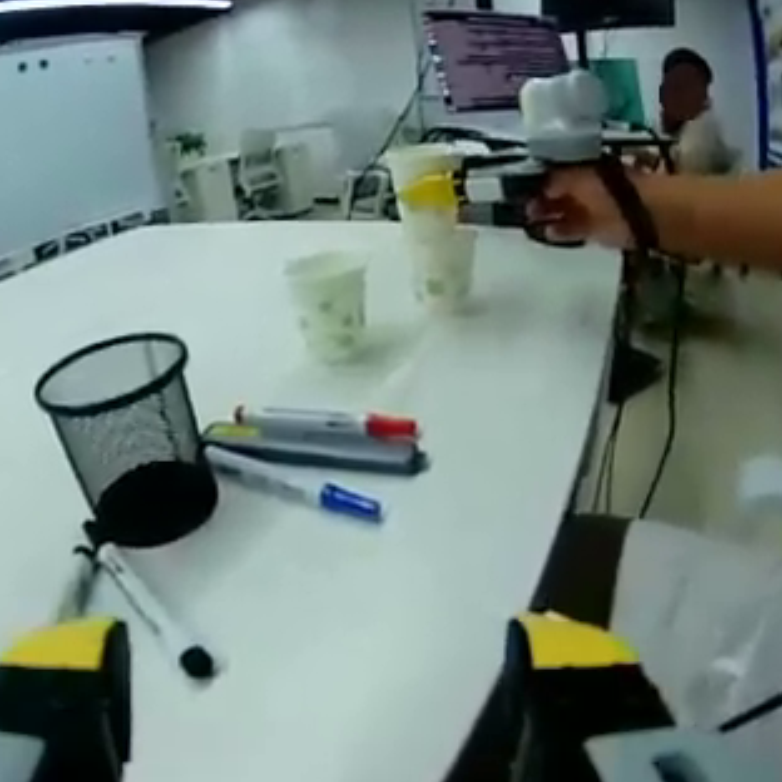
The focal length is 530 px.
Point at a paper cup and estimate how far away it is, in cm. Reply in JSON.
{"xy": [329, 279], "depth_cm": 41.6}
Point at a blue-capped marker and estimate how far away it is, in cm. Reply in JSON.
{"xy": [244, 472], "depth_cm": 32.6}
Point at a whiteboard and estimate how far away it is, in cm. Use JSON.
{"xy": [38, 154], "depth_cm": 124.0}
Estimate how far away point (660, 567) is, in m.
0.33
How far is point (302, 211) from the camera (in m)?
5.19
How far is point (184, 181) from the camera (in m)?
4.18
